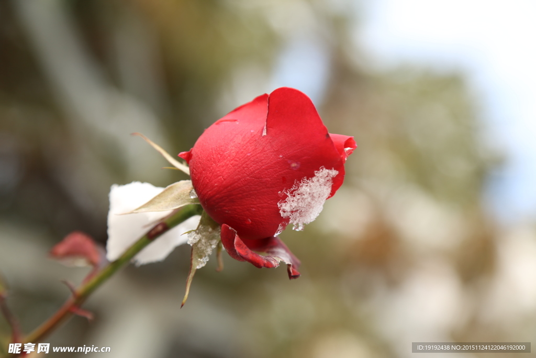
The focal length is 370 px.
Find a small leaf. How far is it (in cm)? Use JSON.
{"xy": [201, 247], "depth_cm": 10.1}
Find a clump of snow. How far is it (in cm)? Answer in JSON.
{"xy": [307, 198], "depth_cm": 9.3}
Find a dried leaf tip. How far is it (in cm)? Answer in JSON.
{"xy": [169, 198], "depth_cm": 11.0}
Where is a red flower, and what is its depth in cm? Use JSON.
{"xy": [267, 173], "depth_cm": 9.5}
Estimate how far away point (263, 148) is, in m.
0.097
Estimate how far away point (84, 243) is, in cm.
14.6
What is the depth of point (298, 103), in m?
0.090
